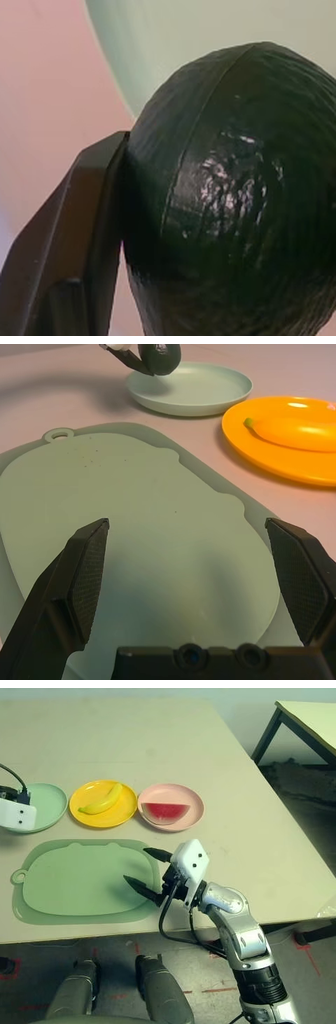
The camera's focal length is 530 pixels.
Along the viewing direction, how far away is the avocado located at (x=243, y=205)? -> about 9.5cm
Checking: how far is the point at (x=114, y=174) from my camera right now? -> about 10.4cm
How distant is the point at (x=114, y=174) from the avocado located at (x=243, y=205)? -> about 2.6cm
Estimate how far from the lens the point at (x=213, y=278) is. -> about 9.9cm
